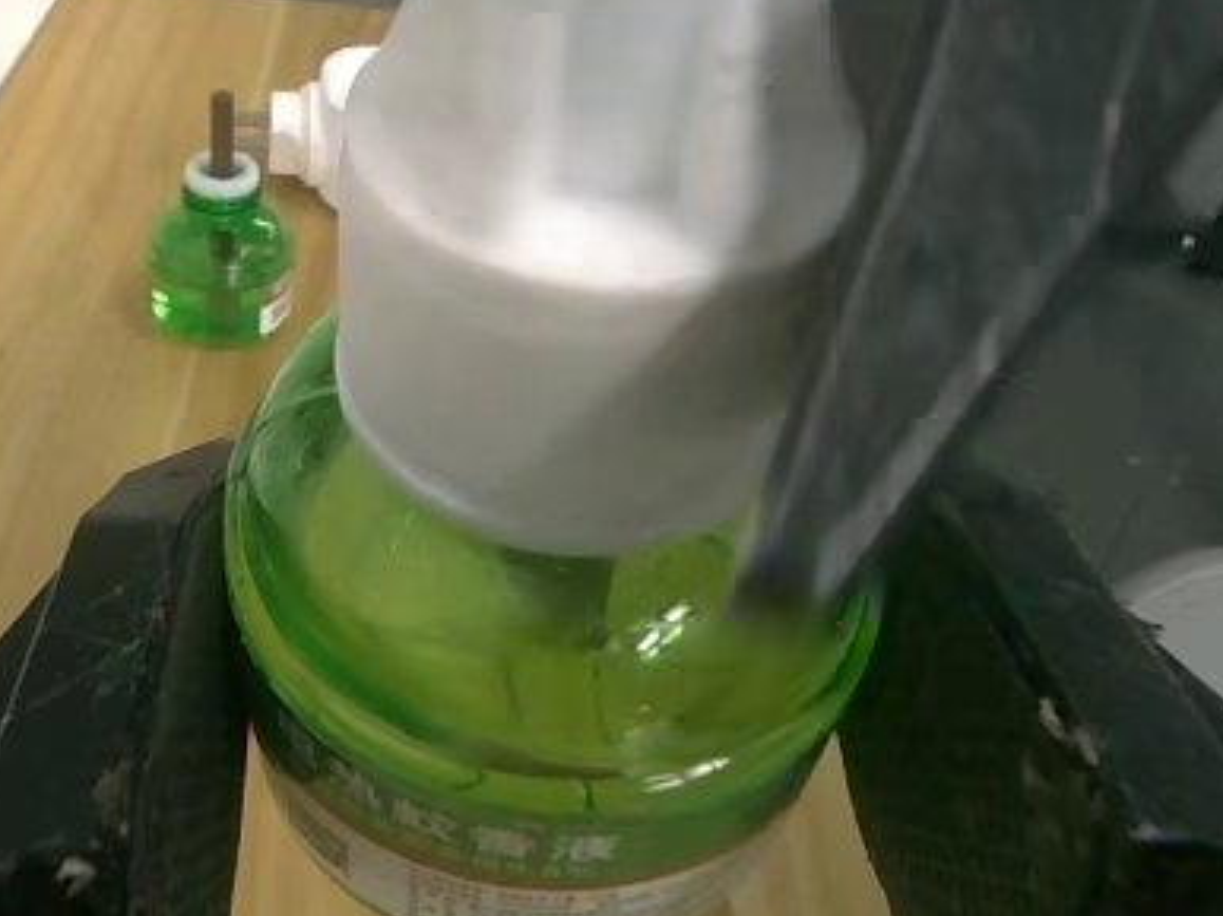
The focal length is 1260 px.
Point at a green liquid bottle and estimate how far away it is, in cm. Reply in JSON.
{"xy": [540, 755], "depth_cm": 6.5}
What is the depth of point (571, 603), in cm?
6.5
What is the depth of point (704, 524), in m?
0.06
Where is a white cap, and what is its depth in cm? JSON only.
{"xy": [603, 175], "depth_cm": 5.3}
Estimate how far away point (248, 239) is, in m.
0.37
